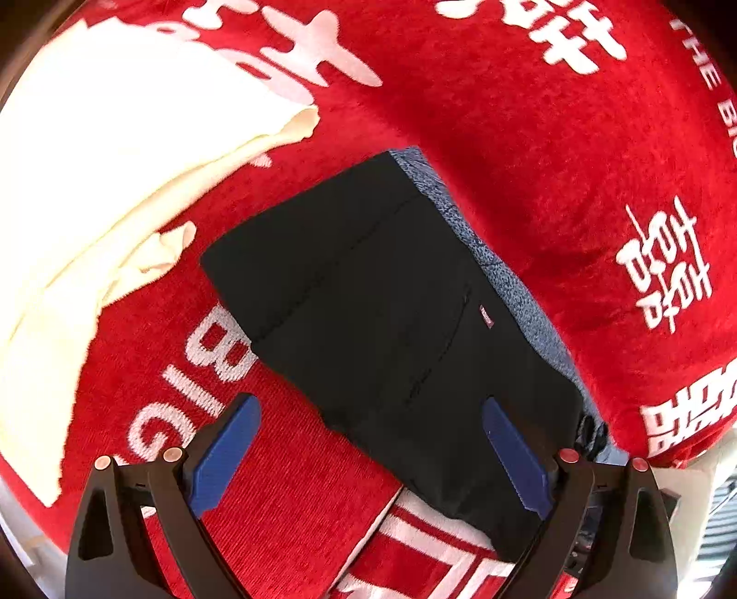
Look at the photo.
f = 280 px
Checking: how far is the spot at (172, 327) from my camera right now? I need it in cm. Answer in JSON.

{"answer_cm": 10.9}

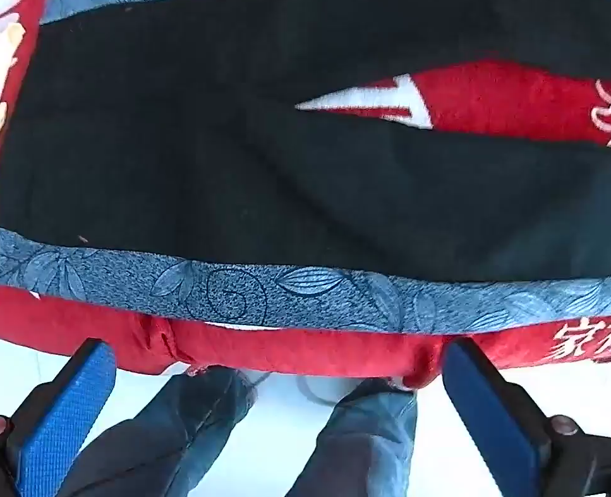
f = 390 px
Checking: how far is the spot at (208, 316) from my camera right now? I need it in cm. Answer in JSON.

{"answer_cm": 20.6}

